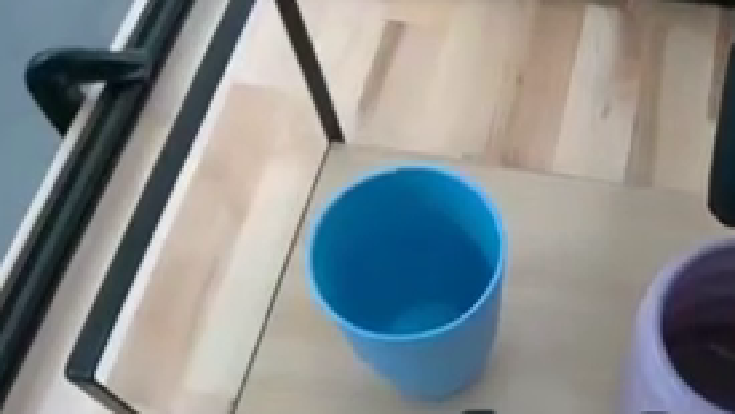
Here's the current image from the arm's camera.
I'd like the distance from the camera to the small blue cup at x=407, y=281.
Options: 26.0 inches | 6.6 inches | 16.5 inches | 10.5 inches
16.5 inches

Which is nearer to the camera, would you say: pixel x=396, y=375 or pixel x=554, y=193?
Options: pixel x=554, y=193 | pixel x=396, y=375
pixel x=396, y=375

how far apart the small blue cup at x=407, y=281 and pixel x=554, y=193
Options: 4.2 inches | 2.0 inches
4.2 inches

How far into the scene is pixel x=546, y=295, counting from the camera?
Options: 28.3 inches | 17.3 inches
17.3 inches

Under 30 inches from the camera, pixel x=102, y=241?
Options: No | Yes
Yes

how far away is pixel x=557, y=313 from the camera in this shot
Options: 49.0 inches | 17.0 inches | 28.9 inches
17.0 inches

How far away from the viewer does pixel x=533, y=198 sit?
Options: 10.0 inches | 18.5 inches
18.5 inches

